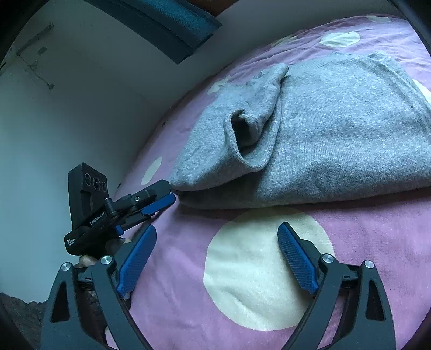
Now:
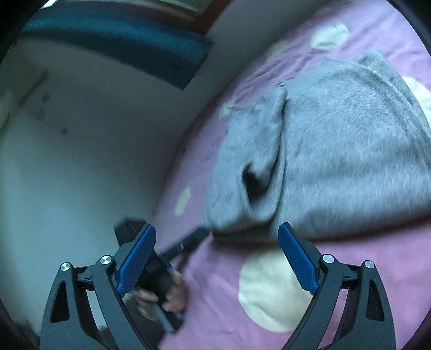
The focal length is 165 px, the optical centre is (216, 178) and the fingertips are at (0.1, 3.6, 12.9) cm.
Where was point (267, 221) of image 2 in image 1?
[257, 171]
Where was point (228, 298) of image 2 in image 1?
[189, 279]
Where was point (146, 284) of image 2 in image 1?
[90, 248]
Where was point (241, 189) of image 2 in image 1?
[228, 131]
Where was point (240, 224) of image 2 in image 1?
[220, 174]
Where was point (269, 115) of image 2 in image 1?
[268, 79]
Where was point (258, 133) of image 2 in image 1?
[252, 95]
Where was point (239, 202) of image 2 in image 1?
[224, 147]
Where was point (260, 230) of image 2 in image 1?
[244, 190]
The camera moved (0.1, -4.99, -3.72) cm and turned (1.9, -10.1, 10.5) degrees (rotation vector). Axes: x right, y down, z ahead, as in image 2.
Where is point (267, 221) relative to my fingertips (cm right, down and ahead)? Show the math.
Same point in image 1: (257, 171)
Lens distortion: small
Without the rotation = (257, 171) rotated by (-1.9, 10.1, -10.5) degrees = (288, 166)
Disparity in y = 166 - 221 = -55 px
Pixels from centre = 166 - 178 = -12 px
Depth = (focal length * move down - pixels from centre * move ahead) / disparity = (165 * (-4.99) - (-12) * (-3.72)) / (-55) = (-823.35 - 44.64) / (-55) = -867.99 / (-55) = 15.8 cm
Right of the camera: about 5.1 cm
Down from the camera: about 4.4 cm
From the fingertips = (right, down, depth) - fingertips = (5.1, 4.4, 15.8) - (0.1, 3.6, 12.9) = (5.0, 0.8, 2.9) cm
Between the fingers? no
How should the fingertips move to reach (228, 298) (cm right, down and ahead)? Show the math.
Same point in image 1: (189, 279)
Lens distortion: too large to triangulate
Depth by eye: about 16.4 cm
Right of the camera: about 1.4 cm
Down from the camera: about 14.7 cm
From the fingertips = (right, down, depth) - fingertips = (1.4, 14.7, 16.4) - (0.1, 3.6, 12.9) = (1.3, 11.1, 3.5) cm
Between the fingers? no
